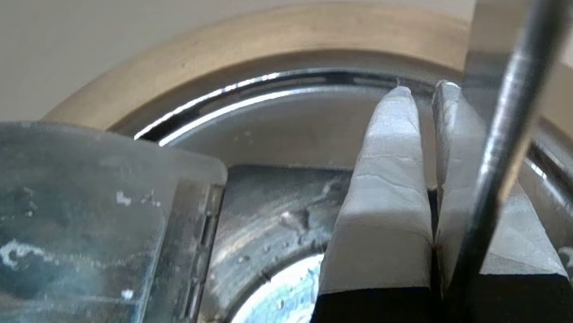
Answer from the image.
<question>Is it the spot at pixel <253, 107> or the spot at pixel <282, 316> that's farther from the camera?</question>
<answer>It's the spot at pixel <253, 107>.</answer>
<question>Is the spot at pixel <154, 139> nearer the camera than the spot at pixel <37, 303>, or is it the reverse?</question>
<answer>The closer one is the spot at pixel <37, 303>.</answer>
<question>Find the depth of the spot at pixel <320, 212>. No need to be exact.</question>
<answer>Its depth is about 20 cm.</answer>
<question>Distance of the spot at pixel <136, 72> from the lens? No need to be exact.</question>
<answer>Estimated at 24 cm.</answer>
